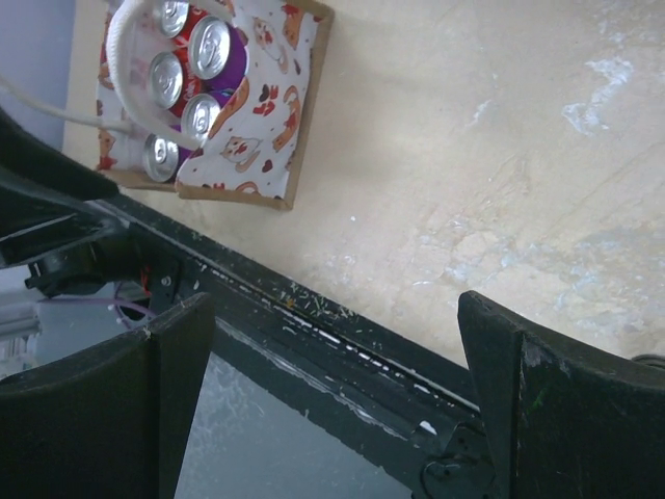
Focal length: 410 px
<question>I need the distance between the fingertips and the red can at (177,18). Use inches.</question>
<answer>14.1</answer>
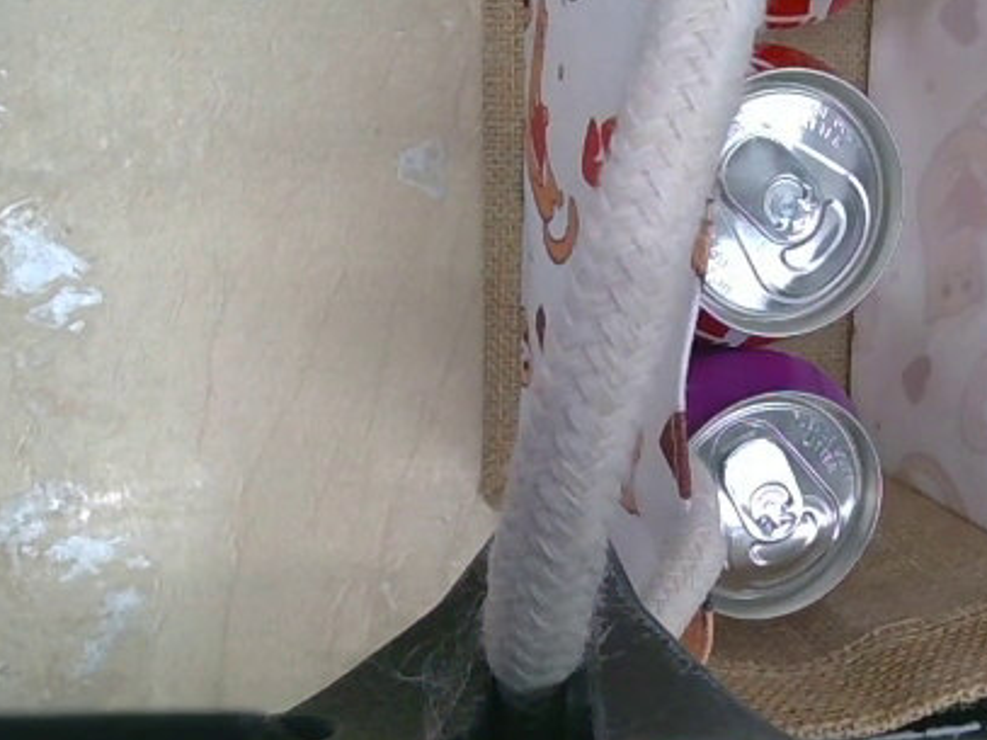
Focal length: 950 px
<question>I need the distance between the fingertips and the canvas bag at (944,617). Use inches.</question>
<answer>4.3</answer>
